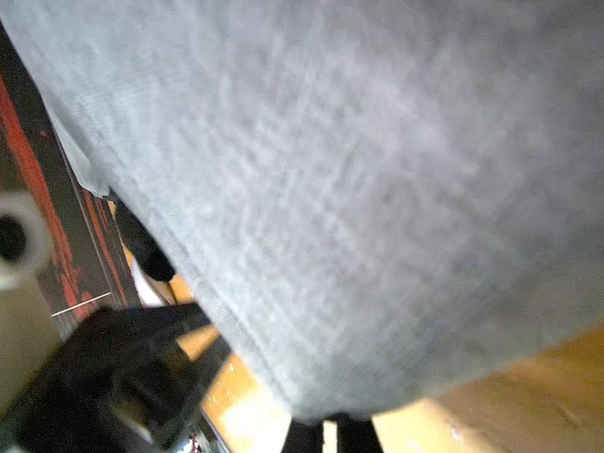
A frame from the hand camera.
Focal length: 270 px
Question: Estimate how far pixel (325, 396) lies from pixel (565, 432) in the physical scene. [centimeters]
Answer: 5.7

Question: Pixel (220, 420) or pixel (252, 435): which one is farther away from the camera?
Answer: pixel (220, 420)

Question: Depth estimate for pixel (325, 396), please. [centimeters]
Answer: 8.0

